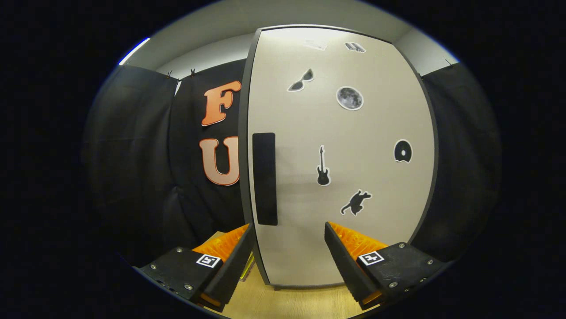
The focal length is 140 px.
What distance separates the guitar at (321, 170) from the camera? 19.7 cm.
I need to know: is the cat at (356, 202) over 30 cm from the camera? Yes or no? No.
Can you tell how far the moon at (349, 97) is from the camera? 17.7 cm.
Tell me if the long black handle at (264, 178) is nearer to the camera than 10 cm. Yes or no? No.
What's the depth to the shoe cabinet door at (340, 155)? 19.1 cm.
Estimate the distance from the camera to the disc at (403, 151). 17.5 cm.
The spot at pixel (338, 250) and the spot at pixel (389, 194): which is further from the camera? The spot at pixel (389, 194).
